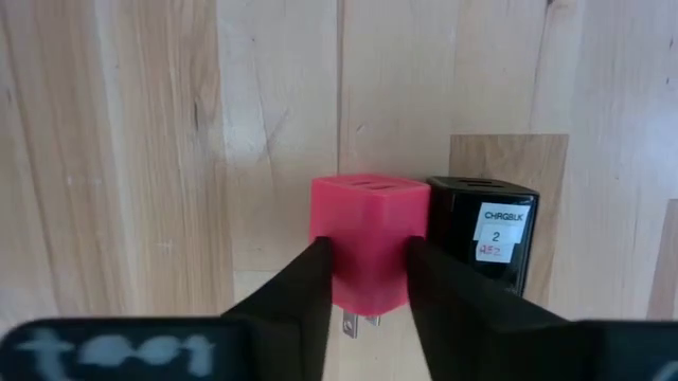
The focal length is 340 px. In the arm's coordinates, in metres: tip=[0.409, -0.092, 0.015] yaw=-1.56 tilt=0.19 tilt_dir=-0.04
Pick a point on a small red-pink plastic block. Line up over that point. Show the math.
Small red-pink plastic block: at (368, 206)
Going straight down, the gripper lands at: (373, 253)
Gap right in the picture ≈ -0.003 m
Gap up in the picture ≈ 0.018 m
Picture right, in the arm's axes = (cos(yaw), sin(yaw)) = (cos(-1.56), sin(-1.56)) = (0.011, -1.000)
Picture up, in the arm's axes = (-sin(yaw), cos(yaw)) = (1.000, 0.011)
Move = gap right * picture right + gap up * picture up = -0.003 * (0.011, -1.000) + 0.018 * (1.000, 0.011) = (0.018, 0.003) m
Target = tip + move = (0.409, -0.092) + (0.018, 0.003) = (0.427, -0.089) m
Length of the move = sqrt(0.018^2 + 0.003^2) = 0.018 m
Lined up before the move (within 0.02 m)? 0.018 < 0.02, so yes
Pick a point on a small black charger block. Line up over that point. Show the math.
Small black charger block: at (483, 207)
Going straight down, the gripper lands at: (373, 253)
Gap right in the picture ≈ 0.028 m
Gap up in the picture ≈ 0.018 m
Picture right, in the arm's axes = (cos(yaw), sin(yaw)) = (cos(-1.56), sin(-1.56)) = (0.011, -1.000)
Picture up, in the arm's axes = (-sin(yaw), cos(yaw)) = (1.000, 0.011)
Move = gap right * picture right + gap up * picture up = 0.028 * (0.011, -1.000) + 0.018 * (1.000, 0.011) = (0.018, -0.028) m
Target = tip + move = (0.409, -0.092) + (0.018, -0.028) = (0.427, -0.120) m
Length of the move = sqrt(0.018^2 + (-0.028)^2) = 0.033 m
Lined up before the move (within 0.02 m)? 0.033 >= 0.02, so no
